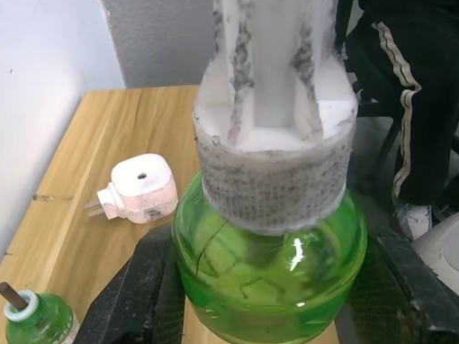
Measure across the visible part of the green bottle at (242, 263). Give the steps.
Real size ≈ 3.6 cm
Edges: (178, 255), (353, 279)
Size in the image = √((353 - 178)² + (279 - 255)²) = 177 px
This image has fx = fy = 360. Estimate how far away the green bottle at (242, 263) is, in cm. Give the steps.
Distance from the camera = focal length · real size / size in the image = 360 · 3.6 / 177 = 7.3 cm
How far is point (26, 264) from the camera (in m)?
0.320
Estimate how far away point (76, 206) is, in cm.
36.5
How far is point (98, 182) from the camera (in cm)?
38.7
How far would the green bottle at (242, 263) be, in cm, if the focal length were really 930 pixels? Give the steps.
Distance from the camera = focal length · real size / size in the image = 930 · 3.6 / 177 = 18.9 cm
